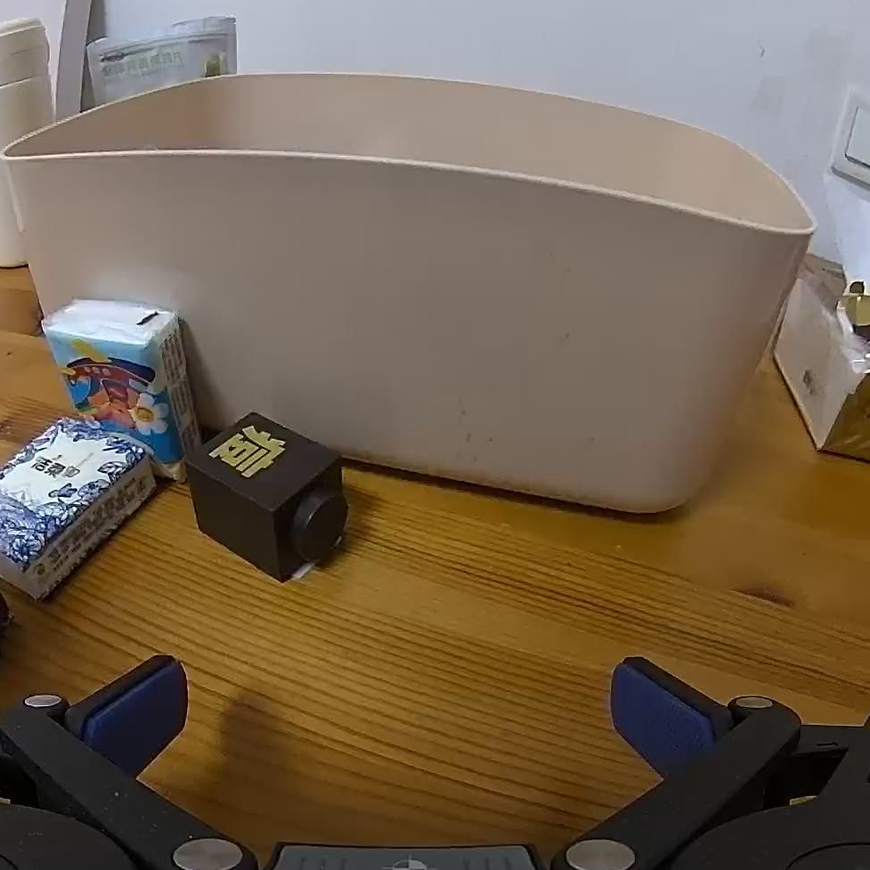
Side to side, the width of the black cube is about 5 cm.
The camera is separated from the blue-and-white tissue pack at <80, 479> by 20 cm.
